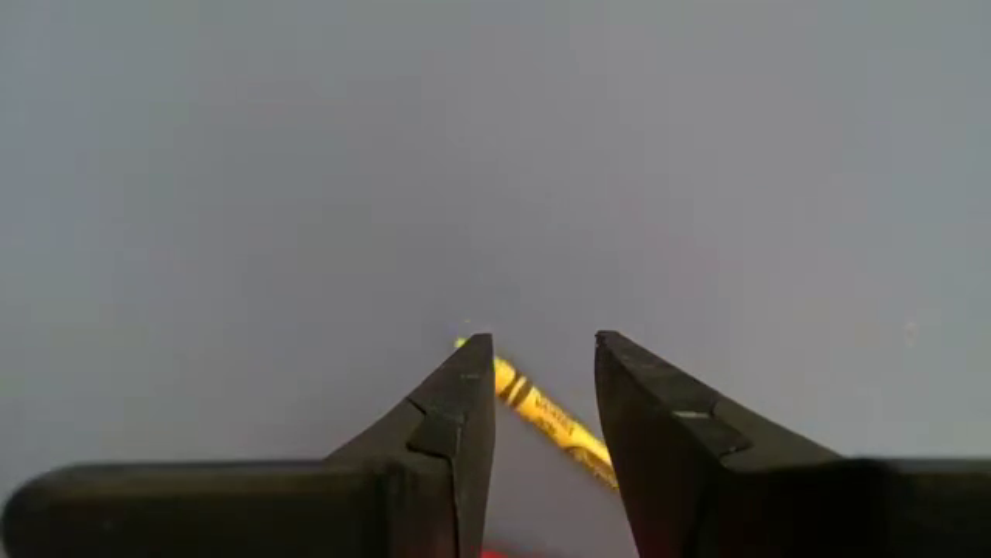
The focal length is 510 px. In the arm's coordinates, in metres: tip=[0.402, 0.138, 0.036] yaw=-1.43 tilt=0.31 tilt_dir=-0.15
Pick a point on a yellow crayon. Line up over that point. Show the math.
Yellow crayon: pixel (517, 392)
Going straight down, the gripper lands at: (516, 333)
Offset right in the image ≈ 0.001 m
Offset up in the image ≈ -0.017 m
Image right, in the arm's axes = (cos(yaw), sin(yaw)) = (cos(-1.43), sin(-1.43)) = (0.140, -0.990)
Image up, in the arm's axes = (-sin(yaw), cos(yaw)) = (0.990, 0.140)
Move = offset right * image right + offset up * image up = 0.001 * (0.140, -0.990) + (-0.017) * (0.990, 0.140) = (-0.017, -0.003) m
Target = tip + move = (0.402, 0.138) + (-0.017, -0.003) = (0.385, 0.135) m
Length of the move = sqrt((-0.017)^2 + (-0.003)^2) = 0.017 m
Lined up to begin with (within 0.02 m)? 0.017 < 0.02, so yes
